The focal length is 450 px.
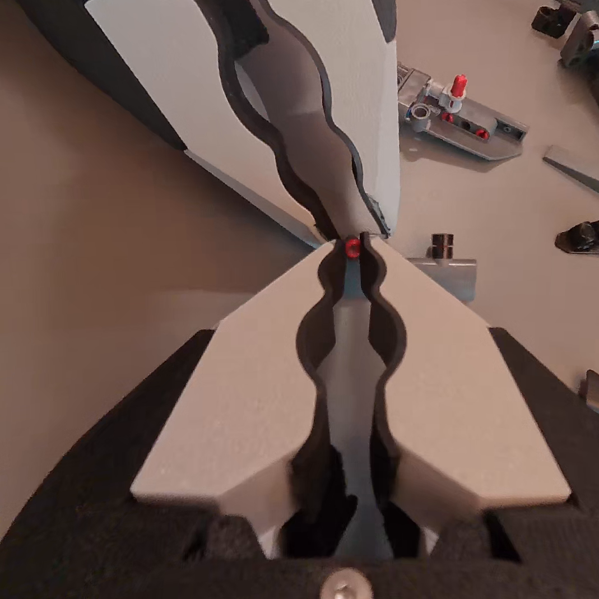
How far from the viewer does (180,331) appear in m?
0.168

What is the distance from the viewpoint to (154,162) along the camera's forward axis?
192 mm

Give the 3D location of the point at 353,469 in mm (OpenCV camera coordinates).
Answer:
(19, 55, 148)

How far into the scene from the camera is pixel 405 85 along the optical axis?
175 mm

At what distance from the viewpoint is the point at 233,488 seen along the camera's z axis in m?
0.067

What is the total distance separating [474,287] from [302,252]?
0.215 ft

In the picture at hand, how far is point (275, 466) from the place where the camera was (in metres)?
0.069

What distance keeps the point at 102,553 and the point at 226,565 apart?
18 mm

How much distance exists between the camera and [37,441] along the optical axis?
161mm

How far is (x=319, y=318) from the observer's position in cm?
10.1

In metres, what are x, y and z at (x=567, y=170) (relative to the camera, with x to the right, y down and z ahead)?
(0.111, -0.053, 0.171)

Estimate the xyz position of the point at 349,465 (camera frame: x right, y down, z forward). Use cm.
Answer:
(1.7, 5.4, 14.8)

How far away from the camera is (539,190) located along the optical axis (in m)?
0.172

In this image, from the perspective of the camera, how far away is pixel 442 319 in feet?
0.310
